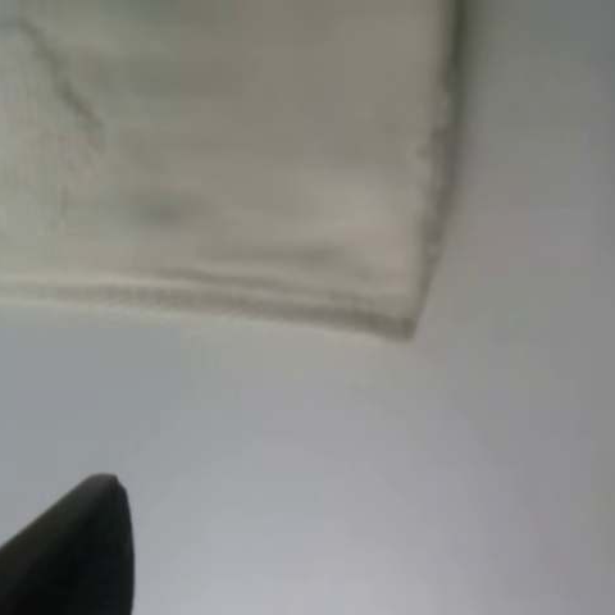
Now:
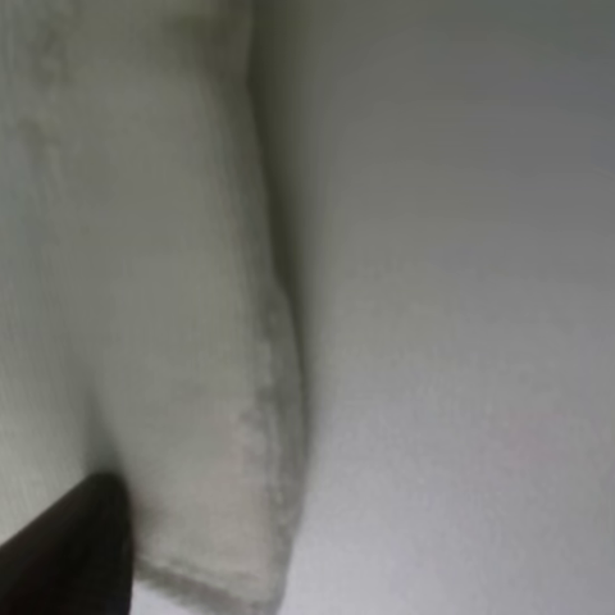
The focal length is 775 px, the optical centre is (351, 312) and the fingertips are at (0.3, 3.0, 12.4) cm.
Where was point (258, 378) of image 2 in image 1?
[435, 120]
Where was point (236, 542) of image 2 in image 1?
[398, 267]
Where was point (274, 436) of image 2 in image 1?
[439, 170]
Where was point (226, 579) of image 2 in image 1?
[383, 304]
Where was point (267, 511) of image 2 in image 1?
[423, 240]
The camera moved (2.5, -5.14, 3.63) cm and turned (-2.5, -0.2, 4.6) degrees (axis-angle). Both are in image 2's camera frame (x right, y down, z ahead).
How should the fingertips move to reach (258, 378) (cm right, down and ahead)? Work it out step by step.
Match in image 1: (435, 120)
Lens distortion: small
Without the rotation = (435, 120) rotated by (2.5, 0.2, -4.6) degrees = (422, 77)
Disparity in y = 77 − 378 = -301 px
Pixels from centre = 77 − 312 = -235 px
Depth = (focal length × move down − pixels from centre × move ahead) ÷ disparity = (775 × (-5.14) − (-235) × 3.63) ÷ (-301) = (-3983.5 − (-853.05)) ÷ (-301) = -3130.45 ÷ (-301) = 10.4 cm
Right of the camera = (x − centre x) × depth ÷ focal length = (258 − 351) × 10.4 ÷ 775 = -1.2 cm
Down from the camera = (y − centre y) × depth ÷ focal length = (378 − 312) × 10.4 ÷ 775 = 0.9 cm
Offset = (right, down, depth) − fingertips = (-1.2, 0.9, 10.4) − (0.3, 3.0, 12.4) = (-1.5, -2.1, -2.0) cm
Is that point where the fingertips would close? no
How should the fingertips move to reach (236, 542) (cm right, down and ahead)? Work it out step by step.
Match in image 1: (398, 267)
Lens distortion: small
Without the rotation = (398, 267) rotated by (2.5, 0.2, -4.6) degrees = (396, 229)
Disparity in y = 229 − 542 = -313 px
Pixels from centre = 229 − 312 = -83 px
Depth = (focal length × move down − pixels from centre × move ahead) ÷ disparity = (775 × (-5.14) − (-83) × 3.63) ÷ (-313) = (-3983.5 − (-301.29)) ÷ (-313) = -3682.21 ÷ (-313) = 11.8 cm
Right of the camera = (x − centre x) × depth ÷ focal length = (236 − 351) × 11.8 ÷ 775 = -1.8 cm
Down from the camera = (y − centre y) × depth ÷ focal length = (542 − 312) × 11.8 ÷ 775 = 3.5 cm
Offset = (right, down, depth) − fingertips = (-1.8, 3.5, 11.8) − (0.3, 3.0, 12.4) = (-2.1, 0.5, -0.6) cm
Is that point where the fingertips would close? maybe
